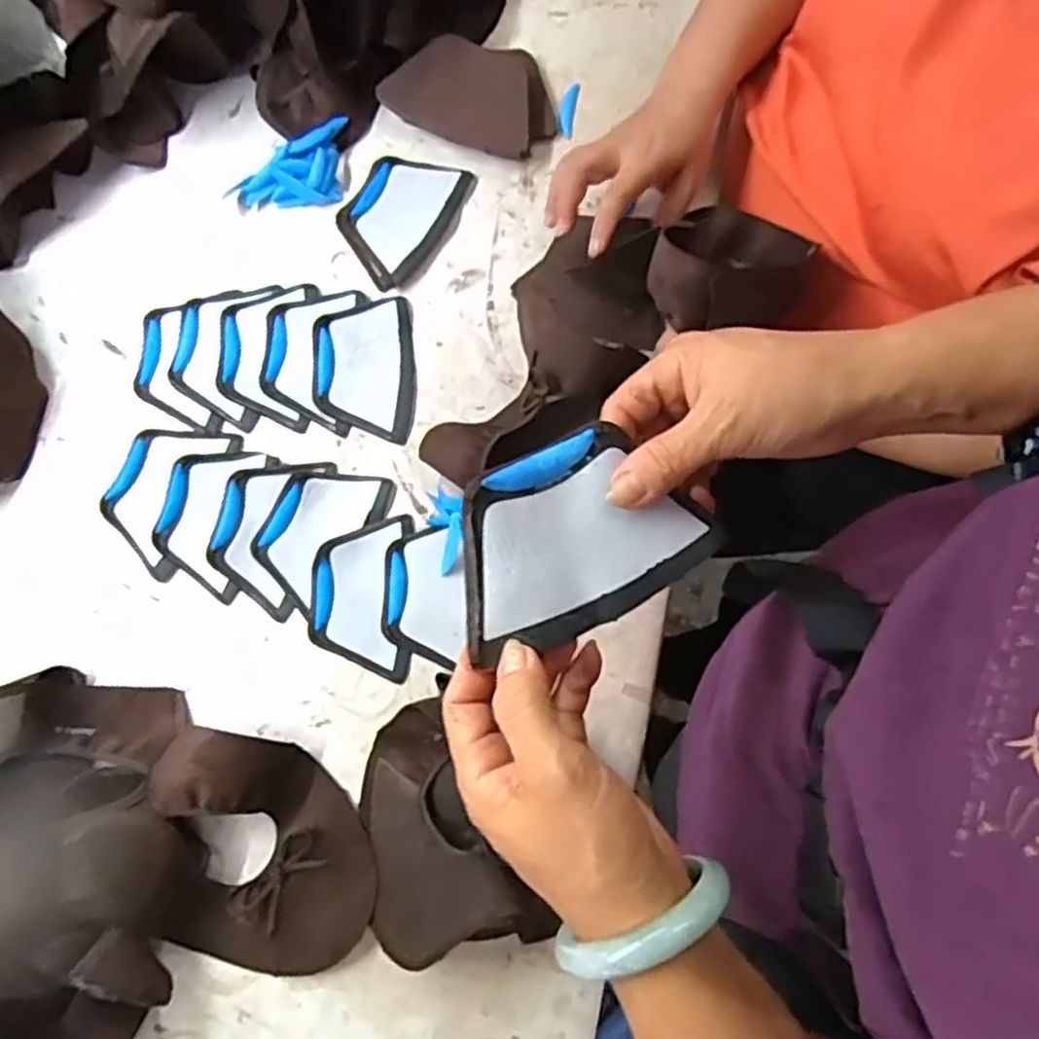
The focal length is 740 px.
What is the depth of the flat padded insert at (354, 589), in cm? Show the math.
Endpoints: (400, 515), (398, 684)
True size ≈ 12.7 cm
Size in pixels = √((400 − 398)² + (684 − 515)²) = 169 px
Distance = focal length × true size ÷ size in pixels = 740 × 12.7 ÷ 169 = 55.6 cm
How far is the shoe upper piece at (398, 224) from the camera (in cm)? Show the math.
Endpoints: (470, 171), (381, 291)
True size ≈ 12.5 cm
Size in pixels = √((470 − 381)² + (291 − 171)²) = 149 px
Distance = focal length × true size ÷ size in pixels = 740 × 12.5 ÷ 149 = 62.1 cm
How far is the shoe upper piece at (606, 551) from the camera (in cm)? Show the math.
Endpoints: (467, 650), (718, 530)
True size ≈ 12.1 cm
Size in pixels = √((718 − 467)² + (650 − 530)²) = 278 px
Distance = focal length × true size ÷ size in pixels = 740 × 12.1 ÷ 278 = 32.2 cm
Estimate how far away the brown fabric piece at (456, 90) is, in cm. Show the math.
Endpoints: (381, 82), (555, 136)
True size ≈ 15.5 cm
Size in pixels = √((555 − 381)² + (136 − 82)²) = 182 px
Distance = focal length × true size ÷ size in pixels = 740 × 15.5 ÷ 182 = 63.0 cm
